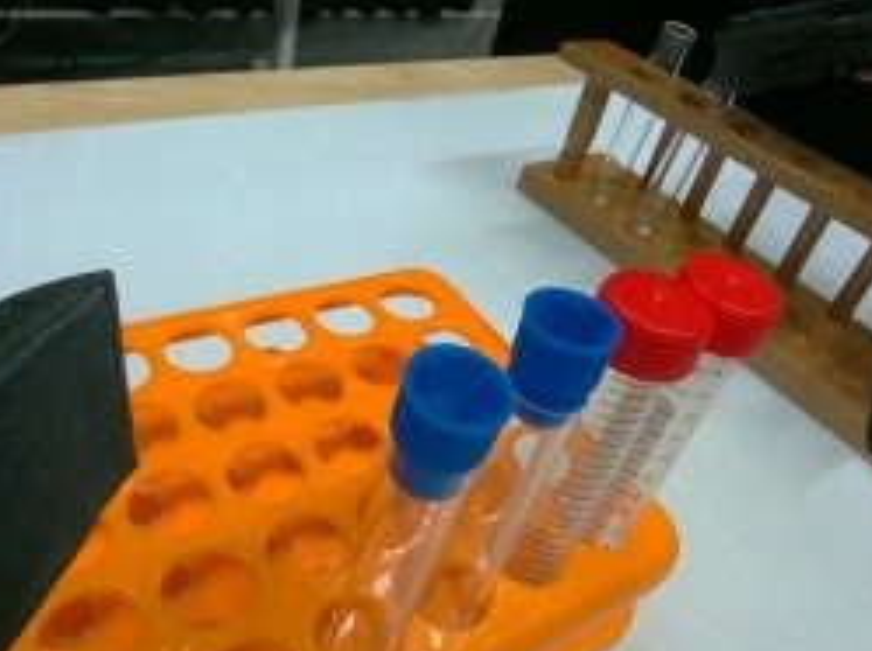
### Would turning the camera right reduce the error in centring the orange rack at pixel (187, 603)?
No.

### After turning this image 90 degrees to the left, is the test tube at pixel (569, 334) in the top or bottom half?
Top.

